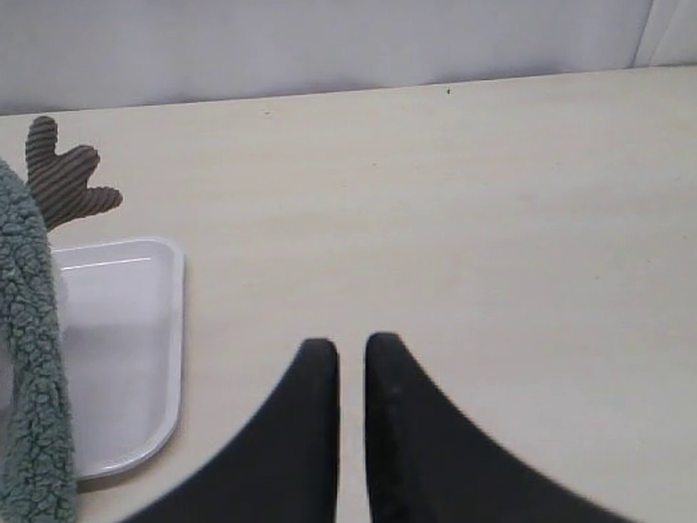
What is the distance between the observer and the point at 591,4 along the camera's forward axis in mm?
672

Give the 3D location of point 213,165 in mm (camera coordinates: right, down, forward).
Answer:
(-116, -83, 560)

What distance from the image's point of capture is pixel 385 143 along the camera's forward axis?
0.584m

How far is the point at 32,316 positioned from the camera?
285 mm

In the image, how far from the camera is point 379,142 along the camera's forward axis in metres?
0.584

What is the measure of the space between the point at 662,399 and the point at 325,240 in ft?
0.748

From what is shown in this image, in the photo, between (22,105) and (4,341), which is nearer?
(4,341)

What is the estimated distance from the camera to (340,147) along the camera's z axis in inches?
22.82

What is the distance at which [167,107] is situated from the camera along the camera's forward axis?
0.663 meters

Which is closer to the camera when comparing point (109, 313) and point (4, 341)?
point (4, 341)

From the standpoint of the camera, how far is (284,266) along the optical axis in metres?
0.442

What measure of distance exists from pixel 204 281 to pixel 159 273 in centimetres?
3.3

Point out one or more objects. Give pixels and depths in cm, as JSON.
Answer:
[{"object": "tray", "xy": [127, 324], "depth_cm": 40.2}]

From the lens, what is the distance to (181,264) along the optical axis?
0.436 m

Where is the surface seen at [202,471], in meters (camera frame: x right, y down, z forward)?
(-0.016, 0.023, 0.075)

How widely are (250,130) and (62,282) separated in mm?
310

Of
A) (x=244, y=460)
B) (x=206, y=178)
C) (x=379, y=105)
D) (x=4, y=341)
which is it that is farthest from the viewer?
(x=379, y=105)

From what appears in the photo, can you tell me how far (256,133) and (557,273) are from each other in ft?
1.024
